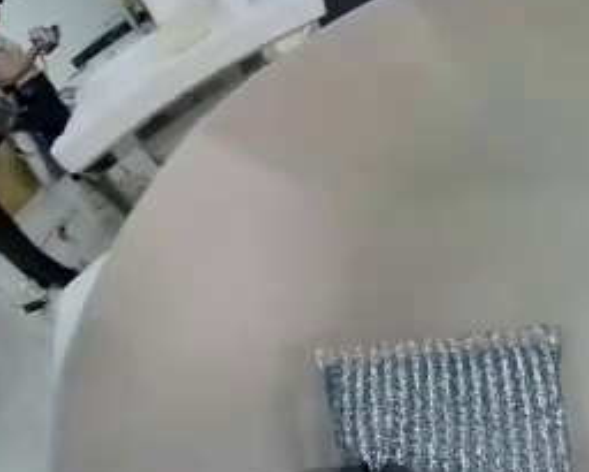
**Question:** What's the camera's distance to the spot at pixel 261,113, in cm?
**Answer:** 16.9

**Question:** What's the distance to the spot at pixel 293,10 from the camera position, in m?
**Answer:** 0.543

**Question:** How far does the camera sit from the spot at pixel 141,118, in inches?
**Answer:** 21.5

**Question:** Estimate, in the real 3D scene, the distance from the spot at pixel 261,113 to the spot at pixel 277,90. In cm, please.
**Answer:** 1.3

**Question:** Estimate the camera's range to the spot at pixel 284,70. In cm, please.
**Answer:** 16.5

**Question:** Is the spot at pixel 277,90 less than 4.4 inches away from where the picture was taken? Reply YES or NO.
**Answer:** NO

